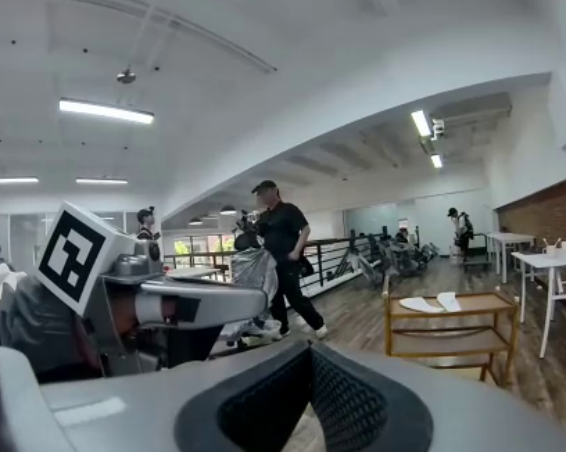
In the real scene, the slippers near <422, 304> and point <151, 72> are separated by 4.10m, point to point.
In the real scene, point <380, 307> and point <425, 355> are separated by 2.07m, point to point.
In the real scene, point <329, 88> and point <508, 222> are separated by 5.08m, point to point.
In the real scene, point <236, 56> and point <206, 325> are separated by 3.24m, point to point.
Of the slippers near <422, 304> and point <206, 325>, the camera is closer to point <206, 325>.
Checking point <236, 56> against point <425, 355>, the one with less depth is point <425, 355>.
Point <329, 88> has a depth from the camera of 1.99m.
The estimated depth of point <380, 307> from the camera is 2.64m.
